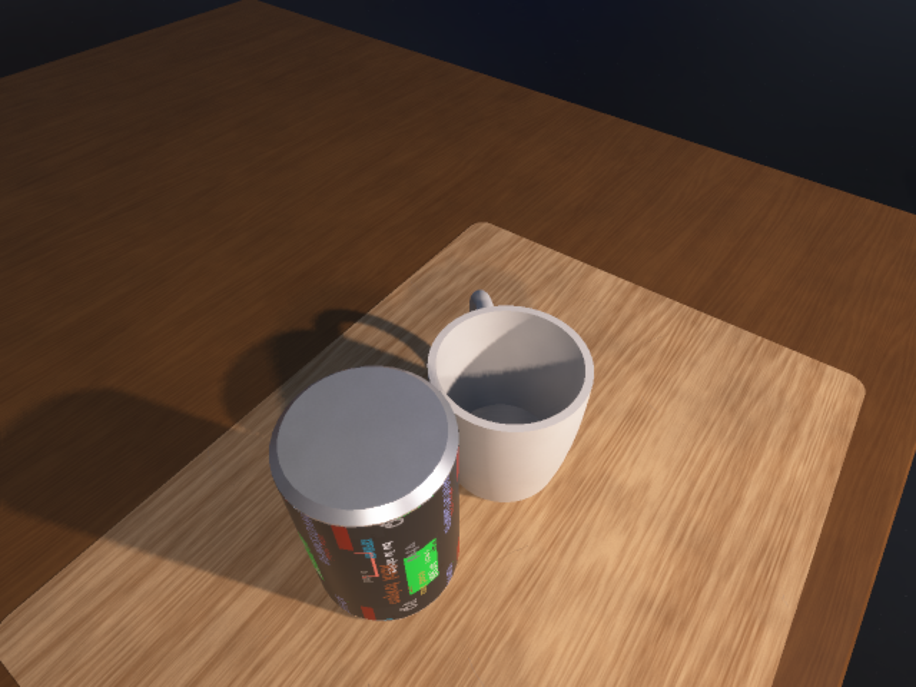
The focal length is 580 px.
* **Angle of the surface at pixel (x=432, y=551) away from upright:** 0 deg
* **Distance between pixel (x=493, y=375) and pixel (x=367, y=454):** 14 centimetres
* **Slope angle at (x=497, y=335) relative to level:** 88 deg
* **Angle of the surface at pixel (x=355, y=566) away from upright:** 0 deg
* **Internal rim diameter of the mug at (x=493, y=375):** 7 centimetres
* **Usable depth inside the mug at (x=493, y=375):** 7 centimetres
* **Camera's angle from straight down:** 43 deg
